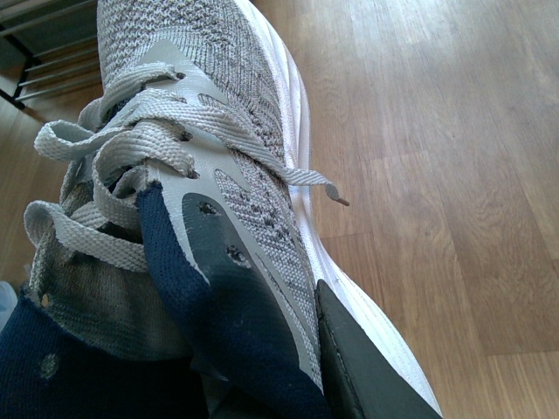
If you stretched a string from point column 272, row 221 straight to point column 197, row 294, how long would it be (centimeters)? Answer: 3.2 cm
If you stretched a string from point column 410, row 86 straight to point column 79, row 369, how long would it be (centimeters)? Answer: 71.3 cm
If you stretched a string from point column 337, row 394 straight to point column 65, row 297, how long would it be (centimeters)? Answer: 6.2 cm
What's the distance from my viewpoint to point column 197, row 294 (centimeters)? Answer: 5.8 cm
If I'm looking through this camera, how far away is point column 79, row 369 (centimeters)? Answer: 7.5 cm
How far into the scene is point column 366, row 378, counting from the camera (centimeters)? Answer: 6.3 cm
